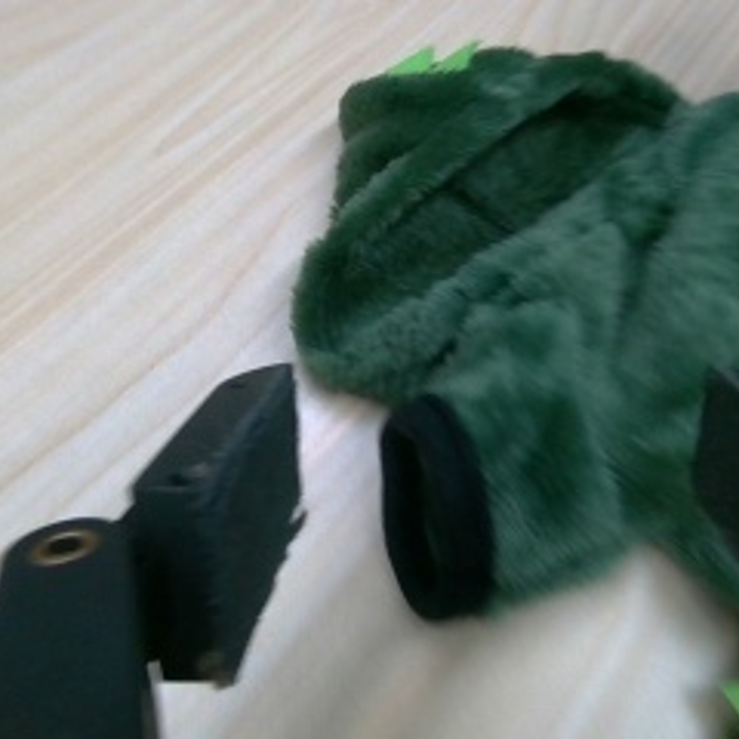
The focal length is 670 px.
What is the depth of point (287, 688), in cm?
15.0
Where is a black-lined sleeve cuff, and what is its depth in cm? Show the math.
Pixel: (435, 512)
Edge pixels: (426, 395), (446, 616)
Apparent size = sqrt((446 - 426)**2 + (616 - 395)**2) = 222 px
Actual size ~ 4.7 cm
Distance from the camera = focal length * actual size / apparent size = 670 * 4.7 / 222 = 14.2 cm
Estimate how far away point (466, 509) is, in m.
0.14
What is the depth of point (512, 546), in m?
0.14
